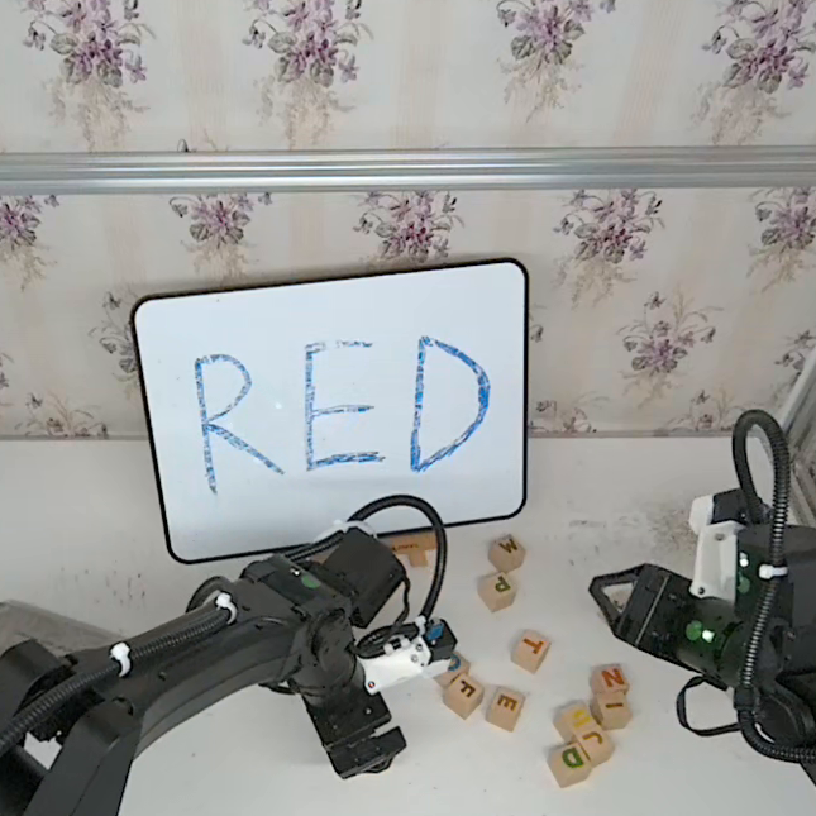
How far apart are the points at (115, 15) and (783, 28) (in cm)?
64.1
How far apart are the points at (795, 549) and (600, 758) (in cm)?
38.7
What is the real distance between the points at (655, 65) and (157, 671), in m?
0.791
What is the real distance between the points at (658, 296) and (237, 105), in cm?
54.5
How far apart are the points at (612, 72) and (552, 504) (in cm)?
48.8
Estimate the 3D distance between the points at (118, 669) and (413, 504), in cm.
35.6
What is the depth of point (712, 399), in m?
1.242
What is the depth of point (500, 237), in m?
1.058
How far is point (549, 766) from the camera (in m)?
0.937
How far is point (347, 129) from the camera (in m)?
0.960
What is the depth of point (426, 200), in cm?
103.2
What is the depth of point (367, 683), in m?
0.822
